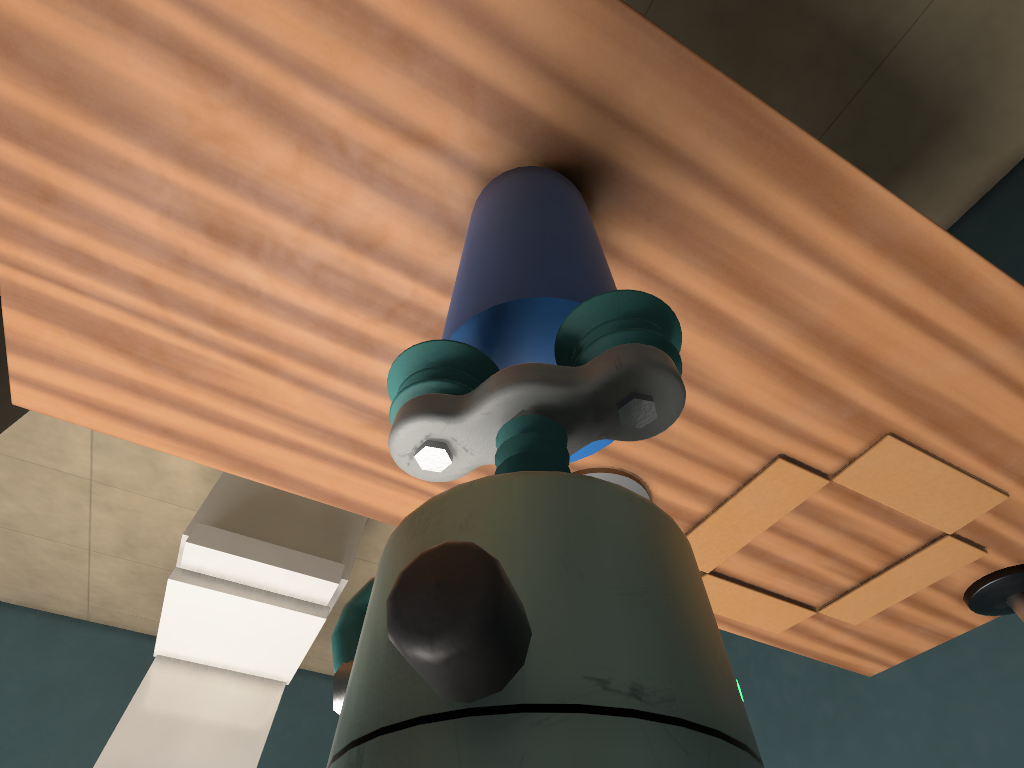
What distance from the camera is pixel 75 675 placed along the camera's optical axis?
82.31 inches

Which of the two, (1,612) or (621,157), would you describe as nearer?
(621,157)

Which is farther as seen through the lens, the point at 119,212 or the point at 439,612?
the point at 119,212

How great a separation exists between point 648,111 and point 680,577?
27.5 centimetres

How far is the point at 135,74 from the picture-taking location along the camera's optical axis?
0.858ft

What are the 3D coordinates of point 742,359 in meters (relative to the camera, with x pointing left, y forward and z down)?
(-0.170, 0.364, -0.018)

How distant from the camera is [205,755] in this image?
53.32 inches

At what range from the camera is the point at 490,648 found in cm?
4.3

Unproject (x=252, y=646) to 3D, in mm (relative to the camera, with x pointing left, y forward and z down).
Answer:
(749, 1427, 758)

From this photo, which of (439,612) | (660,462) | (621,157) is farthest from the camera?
(660,462)

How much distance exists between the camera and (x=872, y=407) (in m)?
0.390

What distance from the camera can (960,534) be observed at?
483mm

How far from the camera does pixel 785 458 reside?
424 mm

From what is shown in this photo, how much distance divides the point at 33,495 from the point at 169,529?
1.455ft

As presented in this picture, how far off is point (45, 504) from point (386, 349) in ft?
7.061

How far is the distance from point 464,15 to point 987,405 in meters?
0.466

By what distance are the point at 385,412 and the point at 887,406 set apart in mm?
398

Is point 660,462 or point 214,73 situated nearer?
point 214,73

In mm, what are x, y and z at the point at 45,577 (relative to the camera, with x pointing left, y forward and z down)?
(1922, 2036, 797)

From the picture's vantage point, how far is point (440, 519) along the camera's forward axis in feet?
0.218

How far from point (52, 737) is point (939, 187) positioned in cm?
339.4

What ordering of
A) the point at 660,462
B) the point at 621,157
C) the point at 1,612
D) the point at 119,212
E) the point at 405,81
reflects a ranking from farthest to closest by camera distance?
the point at 1,612
the point at 660,462
the point at 119,212
the point at 621,157
the point at 405,81

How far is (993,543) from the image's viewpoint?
0.491 m
